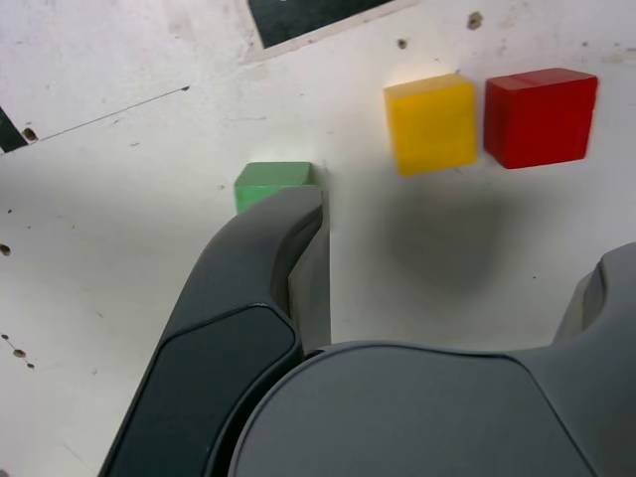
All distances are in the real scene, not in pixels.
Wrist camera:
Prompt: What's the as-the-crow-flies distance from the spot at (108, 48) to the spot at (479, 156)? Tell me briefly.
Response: Somewhere around 229 millimetres.

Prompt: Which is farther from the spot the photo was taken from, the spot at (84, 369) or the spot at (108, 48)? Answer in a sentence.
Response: I think the spot at (84, 369).

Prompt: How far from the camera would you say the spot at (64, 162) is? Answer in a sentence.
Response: The depth is 259 millimetres.

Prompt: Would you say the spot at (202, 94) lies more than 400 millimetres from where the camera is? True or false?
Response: False

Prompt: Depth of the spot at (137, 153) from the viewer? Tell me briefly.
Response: About 252 millimetres from the camera.

